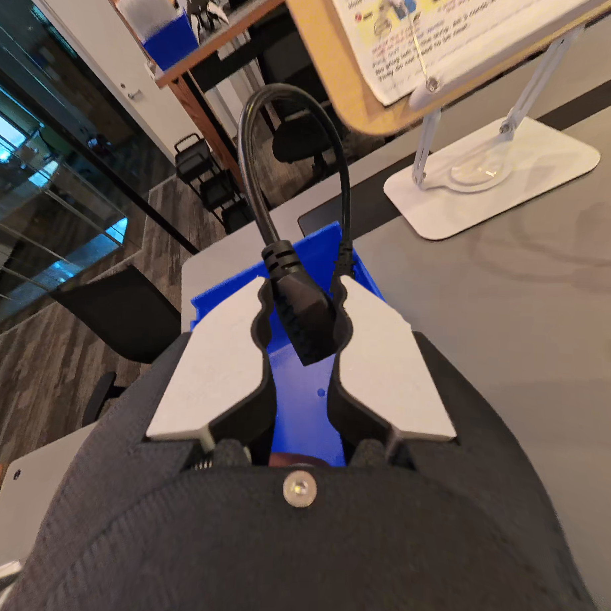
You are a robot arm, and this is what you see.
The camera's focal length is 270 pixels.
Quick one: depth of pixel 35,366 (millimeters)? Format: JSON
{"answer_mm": 2691}
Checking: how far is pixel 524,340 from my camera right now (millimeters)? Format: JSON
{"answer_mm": 273}
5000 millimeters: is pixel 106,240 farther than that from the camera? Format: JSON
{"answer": false}
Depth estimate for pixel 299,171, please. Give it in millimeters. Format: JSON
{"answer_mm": 2551}
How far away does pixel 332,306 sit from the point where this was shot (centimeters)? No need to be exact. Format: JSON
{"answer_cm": 13}
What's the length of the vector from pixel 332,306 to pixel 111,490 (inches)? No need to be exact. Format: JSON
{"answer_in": 4}
